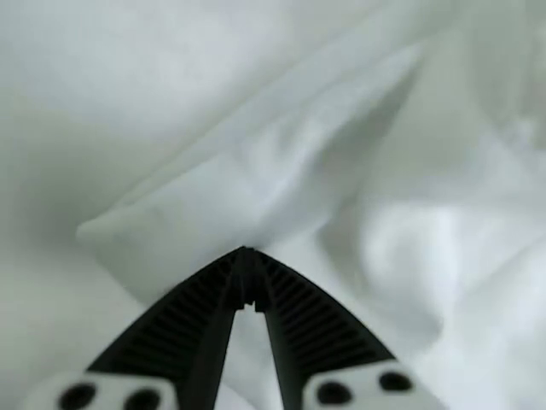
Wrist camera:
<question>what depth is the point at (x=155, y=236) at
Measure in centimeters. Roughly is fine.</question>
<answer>It's roughly 12cm from the lens.</answer>
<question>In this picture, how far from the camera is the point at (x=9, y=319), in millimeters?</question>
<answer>The point at (x=9, y=319) sits about 135mm away.</answer>
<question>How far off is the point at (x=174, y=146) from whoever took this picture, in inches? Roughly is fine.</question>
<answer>The camera is 4in from the point at (x=174, y=146).</answer>
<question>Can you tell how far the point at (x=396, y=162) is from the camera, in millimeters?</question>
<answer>Somewhere near 114mm.</answer>
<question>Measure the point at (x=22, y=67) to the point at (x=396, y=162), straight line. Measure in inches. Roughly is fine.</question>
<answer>About 4in.</answer>
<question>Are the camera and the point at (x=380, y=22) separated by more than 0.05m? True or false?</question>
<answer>True.</answer>
